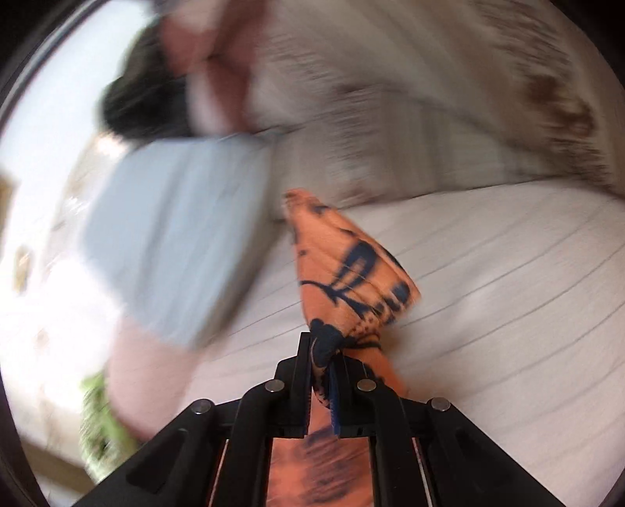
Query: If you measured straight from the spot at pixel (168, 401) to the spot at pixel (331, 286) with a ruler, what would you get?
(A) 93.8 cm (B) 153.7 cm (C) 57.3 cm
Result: C
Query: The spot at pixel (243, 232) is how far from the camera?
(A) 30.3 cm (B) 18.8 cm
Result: A
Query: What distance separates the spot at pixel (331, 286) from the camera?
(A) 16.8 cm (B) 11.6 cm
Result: B
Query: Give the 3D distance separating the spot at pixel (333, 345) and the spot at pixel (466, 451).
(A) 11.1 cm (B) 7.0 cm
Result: B
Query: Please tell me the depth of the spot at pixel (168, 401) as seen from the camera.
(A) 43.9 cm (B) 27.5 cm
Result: A
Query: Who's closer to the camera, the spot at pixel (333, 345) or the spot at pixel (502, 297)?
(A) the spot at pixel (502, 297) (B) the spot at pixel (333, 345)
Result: B
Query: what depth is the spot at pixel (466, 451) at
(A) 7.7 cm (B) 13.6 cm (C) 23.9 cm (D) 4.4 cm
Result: D
